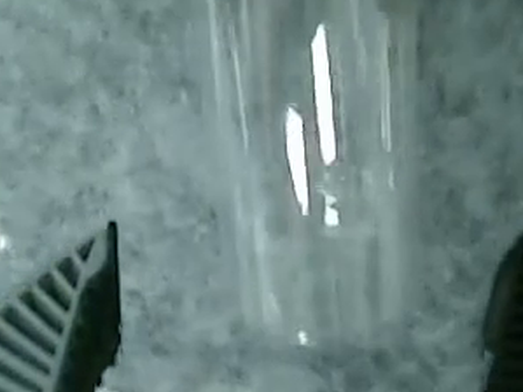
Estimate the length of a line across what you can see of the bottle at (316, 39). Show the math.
Physical size ~ 4.4 cm
Edges: (208, 47), (415, 33)
Size in the image = sqrt((415 - 208)**2 + (47 - 33)**2) = 207 px
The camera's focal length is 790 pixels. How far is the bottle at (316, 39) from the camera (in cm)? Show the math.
Distance = focal length * physical size / size in the image = 790 * 4.4 / 207 = 16.8 cm
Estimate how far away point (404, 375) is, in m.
0.20
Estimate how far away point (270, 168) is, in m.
0.18
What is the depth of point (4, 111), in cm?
17.1
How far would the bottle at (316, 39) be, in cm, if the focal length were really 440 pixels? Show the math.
Distance = focal length * physical size / size in the image = 440 * 4.4 / 207 = 9.4 cm
